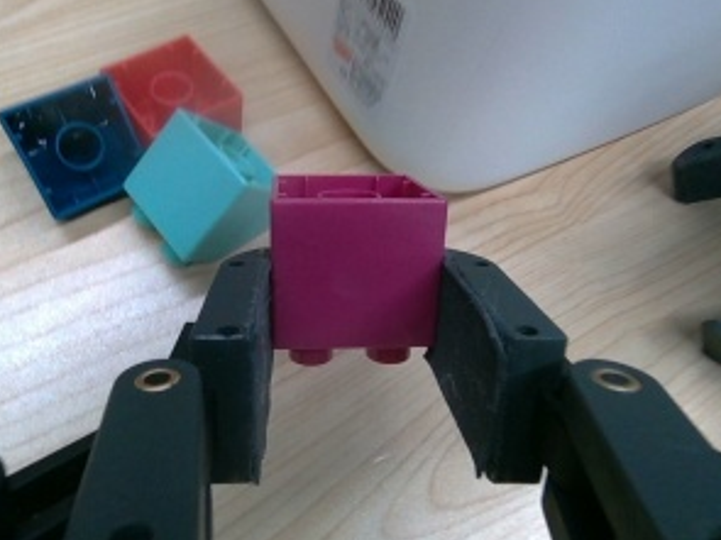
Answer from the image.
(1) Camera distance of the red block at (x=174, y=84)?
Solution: around 157 millimeters
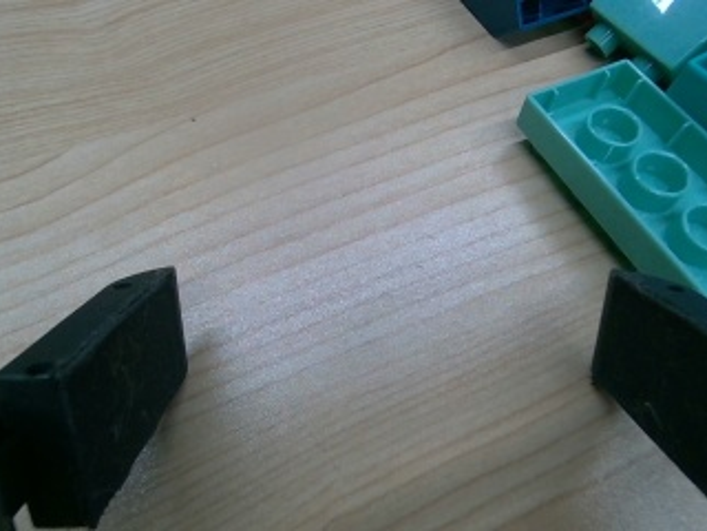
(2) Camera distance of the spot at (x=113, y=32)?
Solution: around 146 millimeters
